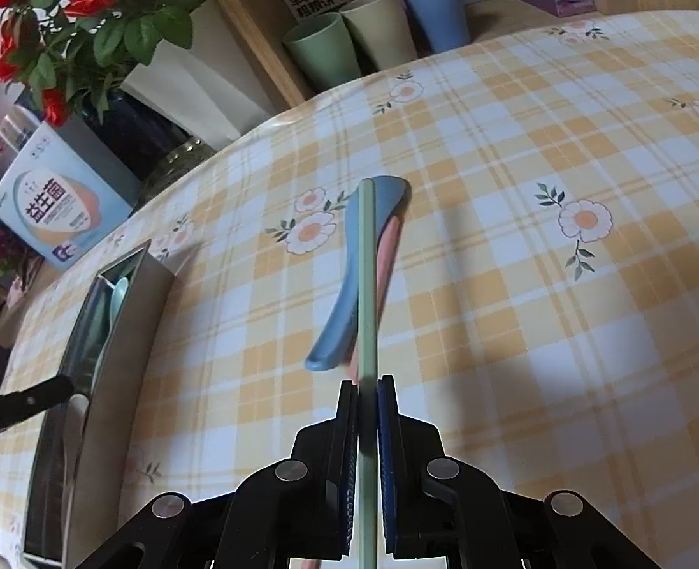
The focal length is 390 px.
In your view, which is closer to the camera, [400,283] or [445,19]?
[400,283]

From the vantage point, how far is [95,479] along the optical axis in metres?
0.20

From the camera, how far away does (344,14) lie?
366mm

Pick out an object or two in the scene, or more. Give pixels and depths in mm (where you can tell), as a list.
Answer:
- checked tablecloth (596, 323): 147 mm
- pink chopstick (385, 253)
- green chopstick (366, 285): 146 mm

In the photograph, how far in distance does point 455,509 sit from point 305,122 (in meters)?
0.37

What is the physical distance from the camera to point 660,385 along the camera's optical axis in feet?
0.39

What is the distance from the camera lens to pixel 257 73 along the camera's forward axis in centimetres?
39.8

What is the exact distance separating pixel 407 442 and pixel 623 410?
0.330 ft

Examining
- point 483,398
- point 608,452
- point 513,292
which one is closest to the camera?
point 608,452

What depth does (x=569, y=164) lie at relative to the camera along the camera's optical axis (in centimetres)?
20.5

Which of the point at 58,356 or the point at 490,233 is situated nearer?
the point at 490,233

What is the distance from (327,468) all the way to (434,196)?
0.20 m

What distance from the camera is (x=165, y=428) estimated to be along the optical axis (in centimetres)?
22.8

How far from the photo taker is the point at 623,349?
13.5 centimetres

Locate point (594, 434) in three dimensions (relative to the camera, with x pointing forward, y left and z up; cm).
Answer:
(12.3, -9.4, -5.7)

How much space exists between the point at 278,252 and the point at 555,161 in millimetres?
197

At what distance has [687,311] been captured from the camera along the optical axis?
127 mm

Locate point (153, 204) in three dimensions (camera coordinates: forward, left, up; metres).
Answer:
(0.481, 0.266, 0.110)
